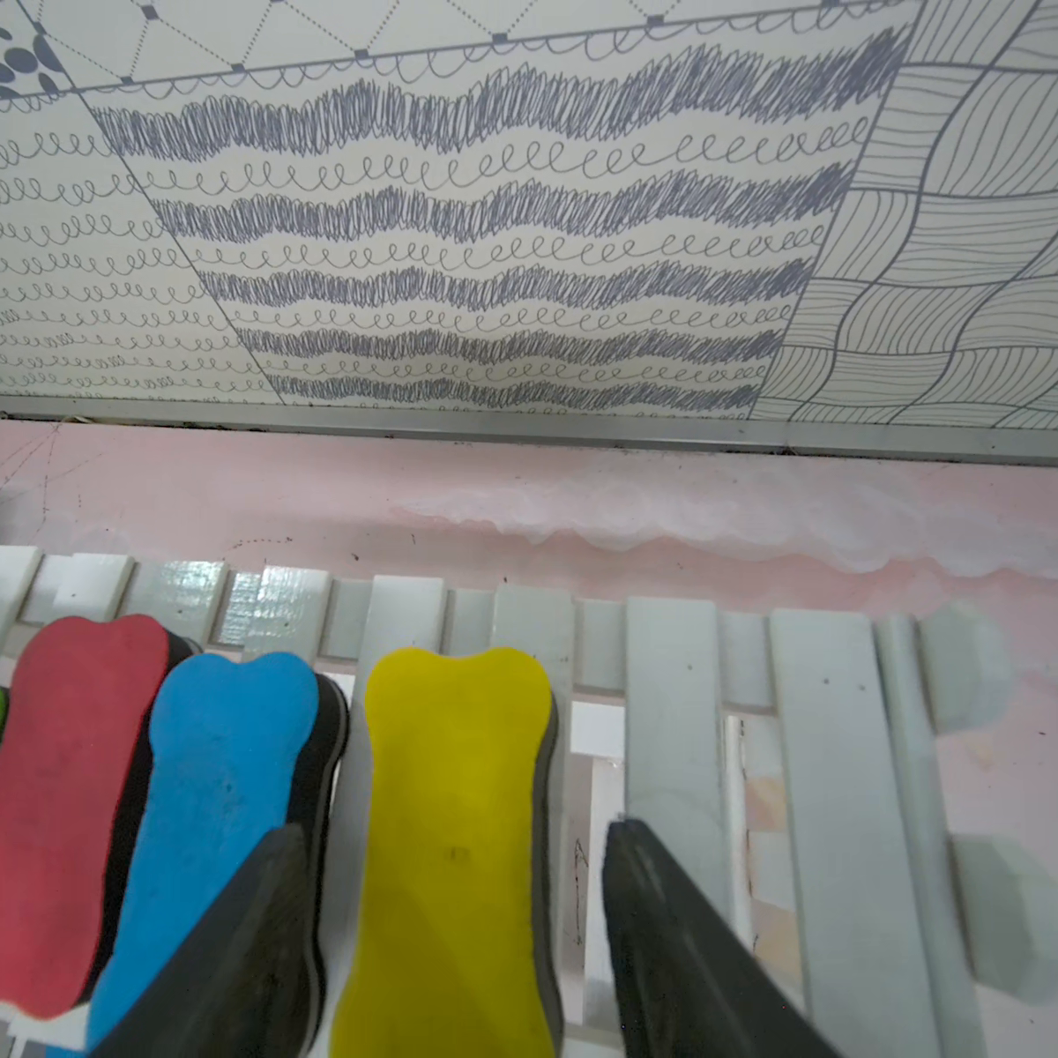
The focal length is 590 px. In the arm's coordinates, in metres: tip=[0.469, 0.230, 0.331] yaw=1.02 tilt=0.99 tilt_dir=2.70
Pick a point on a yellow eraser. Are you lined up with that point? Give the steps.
Yellow eraser: at (453, 733)
Going straight down, the gripper lands at: (459, 857)
Error right in the picture: about -0.001 m
Error up in the picture: about 0.019 m
Picture right, in the arm's axes = (cos(yaw), sin(yaw)) = (cos(1.02), sin(1.02)) = (0.523, 0.852)
Picture up, in the arm's axes = (-sin(yaw), cos(yaw)) = (-0.852, 0.523)
Move = error right * picture right + error up * picture up = -0.001 * (0.523, 0.852) + 0.019 * (-0.852, 0.523) = (-0.017, 0.009) m
New position = tip + move = (0.469, 0.230) + (-0.017, 0.009) = (0.452, 0.239) m
Distance to move = sqrt((-0.017)^2 + 0.009^2) = 0.019 m
Lined up (within 0.02 m)? 0.019 < 0.02, so yes
